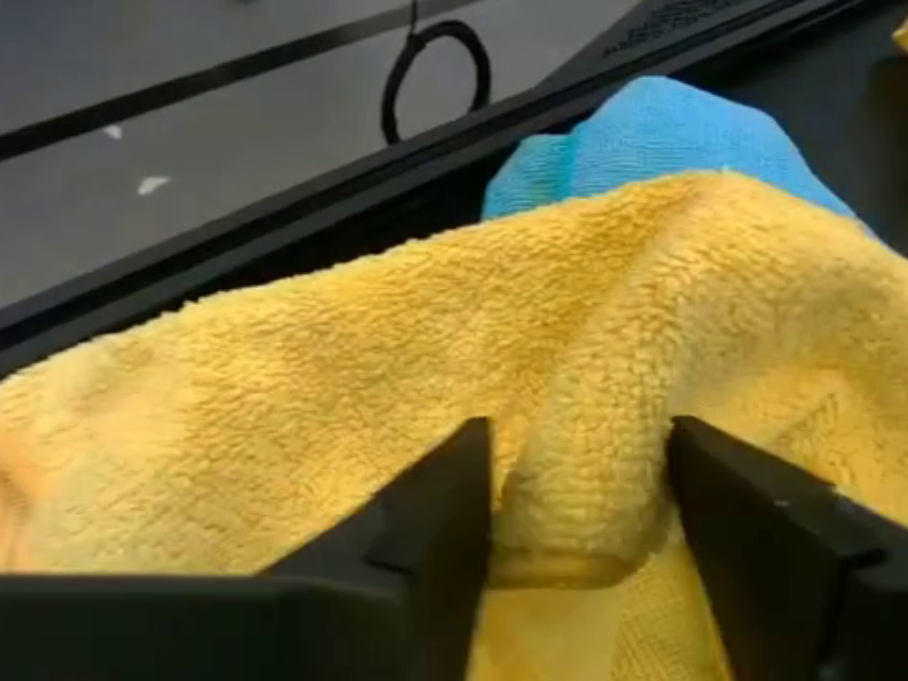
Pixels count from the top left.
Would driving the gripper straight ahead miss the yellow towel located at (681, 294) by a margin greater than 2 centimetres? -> yes
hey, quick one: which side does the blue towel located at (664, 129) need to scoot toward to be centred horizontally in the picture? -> left
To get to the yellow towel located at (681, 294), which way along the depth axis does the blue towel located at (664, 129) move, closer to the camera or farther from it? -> closer
